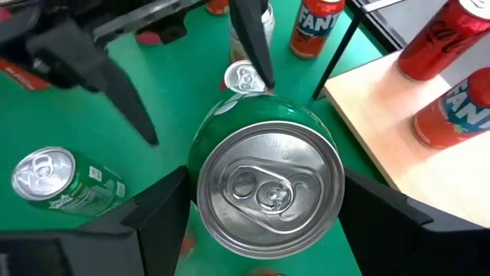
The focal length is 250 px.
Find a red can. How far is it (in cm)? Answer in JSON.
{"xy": [458, 26], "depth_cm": 31.3}
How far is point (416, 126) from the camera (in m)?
0.360
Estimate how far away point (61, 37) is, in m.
0.127
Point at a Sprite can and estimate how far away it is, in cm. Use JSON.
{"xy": [264, 165], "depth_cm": 8.7}
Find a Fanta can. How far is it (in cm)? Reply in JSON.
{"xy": [453, 119], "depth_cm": 30.3}
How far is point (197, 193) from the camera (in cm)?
8.7
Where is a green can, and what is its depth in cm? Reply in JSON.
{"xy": [63, 183], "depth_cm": 23.6}
